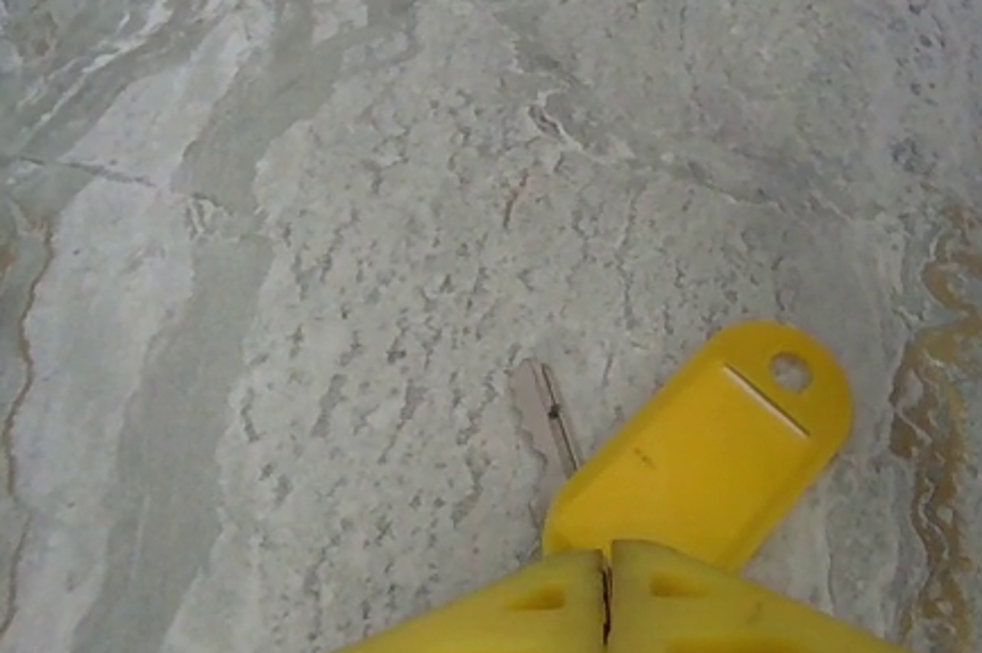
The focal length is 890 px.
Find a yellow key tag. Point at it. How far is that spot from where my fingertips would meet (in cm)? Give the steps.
Where the fingertips would meet: pixel (607, 592), depth ≈ 9.3 cm
Yellow key tag: pixel (713, 461), depth ≈ 11.1 cm
Forward = object depth − fingertip depth = 11.1 − 9.3 = 1.8 cm
Right of the fingertips ≈ 1.3 cm
Down from the fingertips ≈ -1.0 cm
Straight-line distance = √(forward² + right² + down²) = √(1.8² + 1.3² + (-1.0)²) = 2.4 cm
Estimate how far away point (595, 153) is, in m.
0.141
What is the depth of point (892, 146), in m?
0.144
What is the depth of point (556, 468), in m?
0.113
